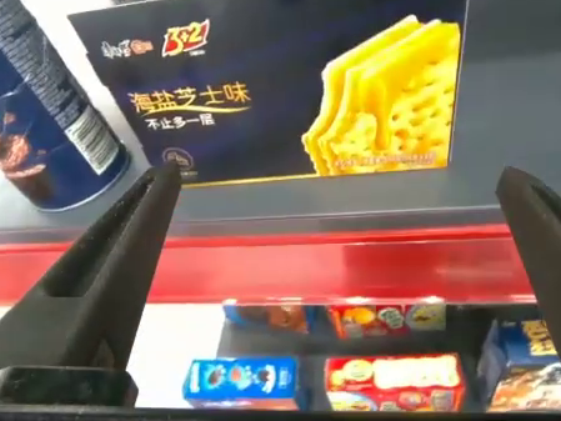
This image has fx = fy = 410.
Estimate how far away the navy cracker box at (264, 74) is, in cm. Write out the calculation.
Physical span ≈ 16.5 cm
Edge pixels: (104, 82), (457, 66)
Apparent span = √((457 - 104)² + (82 - 66)²) = 353 px
Depth = focal length · physical span / apparent span = 410 · 16.5 / 353 = 19.2 cm
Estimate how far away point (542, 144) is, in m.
0.216
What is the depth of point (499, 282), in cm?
20.7
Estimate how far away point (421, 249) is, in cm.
20.1
